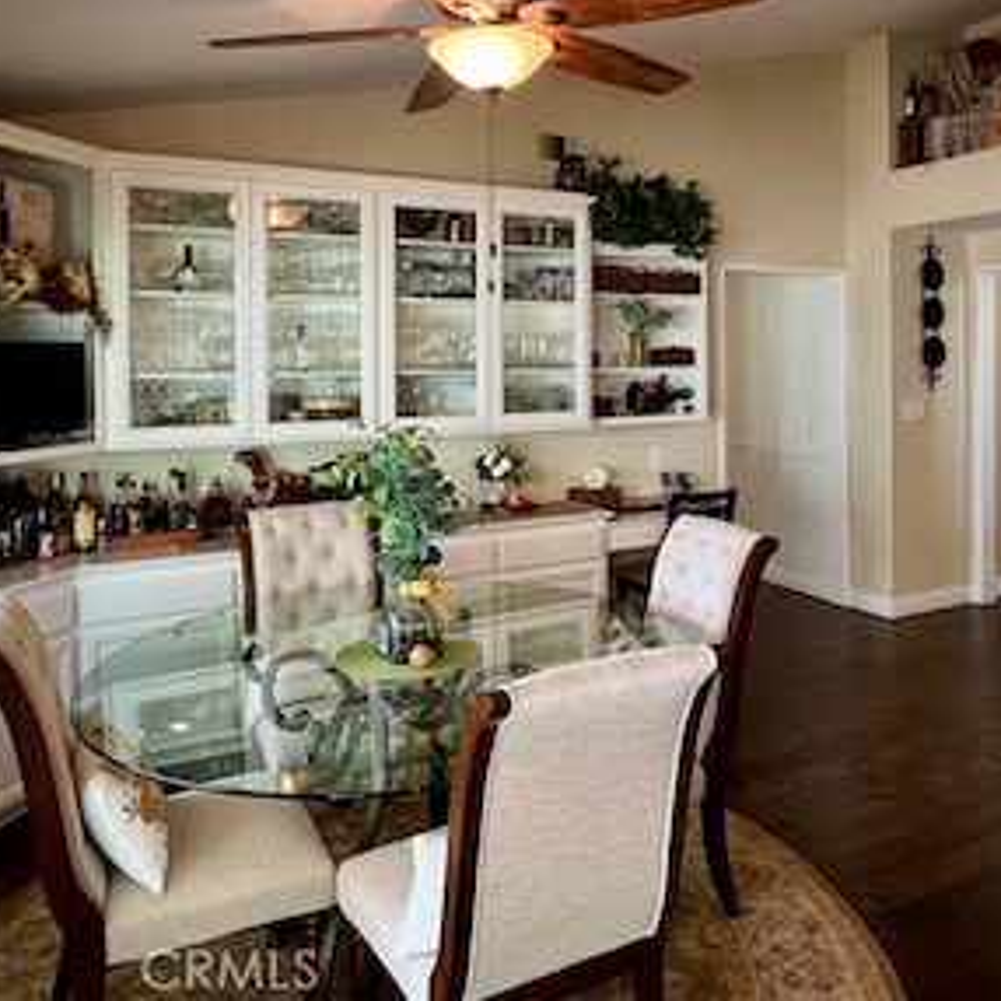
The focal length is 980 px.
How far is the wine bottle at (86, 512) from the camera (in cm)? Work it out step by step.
Edge pixels: (89, 471), (85, 552)
Real span ≈ 29.9 cm
Apparent span = sqrt((89 - 85)^2 + (552 - 471)^2) = 81 px
Distance from the camera = focal length * real span / apparent span = 980 * 29.9 / 81 = 361.8 cm
